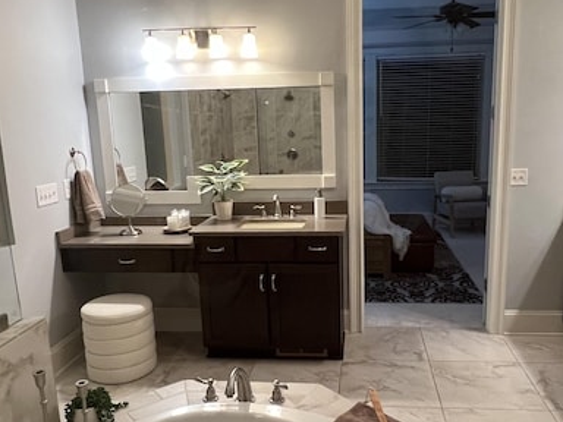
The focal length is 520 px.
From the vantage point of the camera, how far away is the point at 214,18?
3.46 metres

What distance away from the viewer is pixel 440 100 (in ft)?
24.1

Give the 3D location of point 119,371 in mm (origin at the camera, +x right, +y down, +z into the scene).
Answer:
(-947, 947, 3092)

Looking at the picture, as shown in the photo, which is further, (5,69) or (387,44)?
(387,44)

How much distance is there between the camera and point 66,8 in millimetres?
3461

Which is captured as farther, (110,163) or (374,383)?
(110,163)

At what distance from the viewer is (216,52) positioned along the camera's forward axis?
11.3 ft

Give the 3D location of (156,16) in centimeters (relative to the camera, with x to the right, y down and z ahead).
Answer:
(-82, -128, 352)

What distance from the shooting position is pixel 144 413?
1994 millimetres

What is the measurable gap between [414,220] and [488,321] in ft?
6.67

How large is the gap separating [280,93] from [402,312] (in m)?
1.93

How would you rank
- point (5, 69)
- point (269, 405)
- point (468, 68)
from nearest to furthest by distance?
point (269, 405) → point (5, 69) → point (468, 68)

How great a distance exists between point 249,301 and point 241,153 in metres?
1.05

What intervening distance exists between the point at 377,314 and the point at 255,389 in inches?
79.0

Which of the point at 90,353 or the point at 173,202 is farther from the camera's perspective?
the point at 173,202

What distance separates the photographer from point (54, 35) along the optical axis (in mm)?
3322

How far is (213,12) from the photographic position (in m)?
3.45

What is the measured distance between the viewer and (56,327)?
335 centimetres

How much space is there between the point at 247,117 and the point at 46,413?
2.29 m

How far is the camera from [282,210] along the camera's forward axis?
3.61 m

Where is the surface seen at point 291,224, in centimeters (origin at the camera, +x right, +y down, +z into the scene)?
(7, 9, 333)

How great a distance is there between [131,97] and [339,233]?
1756mm

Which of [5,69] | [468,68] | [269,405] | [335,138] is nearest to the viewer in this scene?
[269,405]
